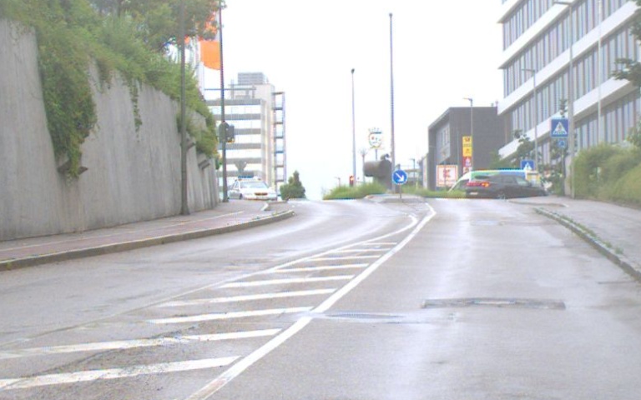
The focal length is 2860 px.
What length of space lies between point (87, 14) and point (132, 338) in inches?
1392

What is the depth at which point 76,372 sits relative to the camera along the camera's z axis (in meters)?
20.1

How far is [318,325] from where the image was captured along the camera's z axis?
25899 mm

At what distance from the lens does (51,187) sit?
54221 millimetres

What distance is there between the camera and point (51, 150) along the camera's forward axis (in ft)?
179

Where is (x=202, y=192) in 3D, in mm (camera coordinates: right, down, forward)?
(-3190, -195, 77519)

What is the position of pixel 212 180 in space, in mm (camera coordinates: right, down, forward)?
(-2894, -523, 76790)

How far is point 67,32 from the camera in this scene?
57.2 meters

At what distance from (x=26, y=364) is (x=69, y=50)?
35.9m

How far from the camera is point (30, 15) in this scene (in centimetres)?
5419

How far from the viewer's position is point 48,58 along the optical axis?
181 feet

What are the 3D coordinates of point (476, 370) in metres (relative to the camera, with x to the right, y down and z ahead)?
(1.13, 1.22, 20.54)

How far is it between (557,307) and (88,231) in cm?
2288

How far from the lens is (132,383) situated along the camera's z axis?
62.8ft

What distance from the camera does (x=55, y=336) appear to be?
24.1 metres
